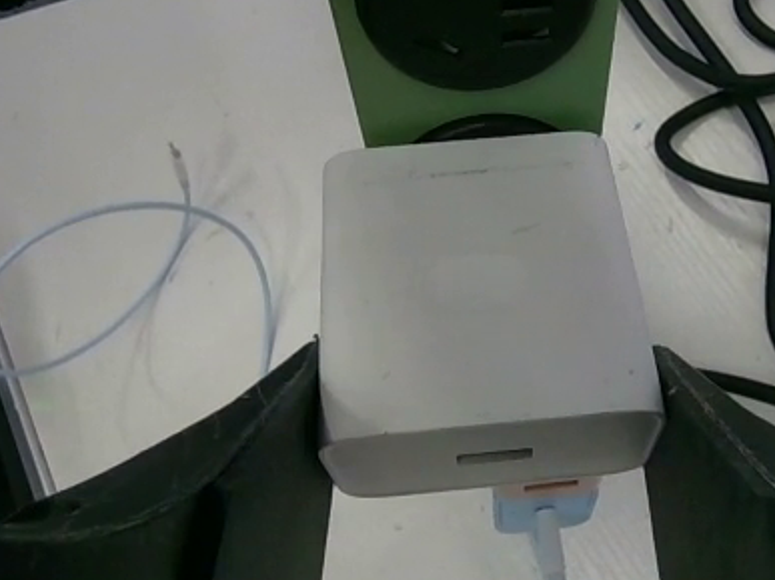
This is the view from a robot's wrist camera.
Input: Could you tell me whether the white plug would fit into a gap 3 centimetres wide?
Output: no
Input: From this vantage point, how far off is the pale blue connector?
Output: 19.0 centimetres
